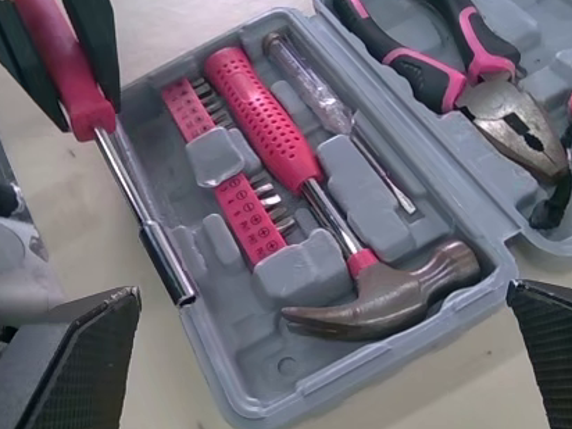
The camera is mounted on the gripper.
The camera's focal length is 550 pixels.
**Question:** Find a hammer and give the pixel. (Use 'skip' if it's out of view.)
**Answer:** (271, 125)

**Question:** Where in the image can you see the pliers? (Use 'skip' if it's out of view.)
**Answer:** (488, 40)

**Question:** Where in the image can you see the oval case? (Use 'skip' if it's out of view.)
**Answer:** skip

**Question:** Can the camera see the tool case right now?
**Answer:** yes

